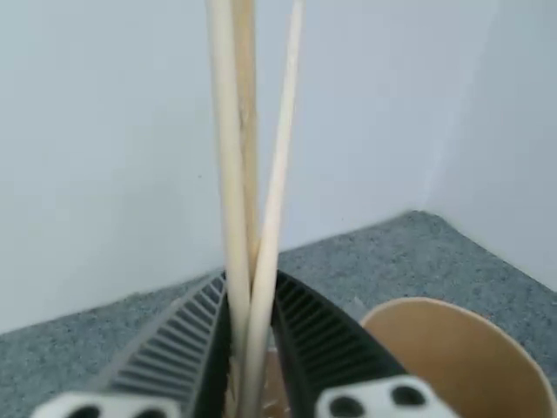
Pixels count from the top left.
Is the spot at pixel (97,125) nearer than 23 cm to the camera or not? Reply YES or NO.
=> NO
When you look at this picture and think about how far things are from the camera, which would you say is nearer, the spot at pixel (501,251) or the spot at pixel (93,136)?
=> the spot at pixel (93,136)
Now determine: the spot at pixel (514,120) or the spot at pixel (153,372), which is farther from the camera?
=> the spot at pixel (514,120)
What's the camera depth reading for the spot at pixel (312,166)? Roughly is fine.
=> 48 cm
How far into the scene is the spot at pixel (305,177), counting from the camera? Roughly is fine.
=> 48 cm
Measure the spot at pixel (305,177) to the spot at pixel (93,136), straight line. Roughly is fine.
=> 24 cm
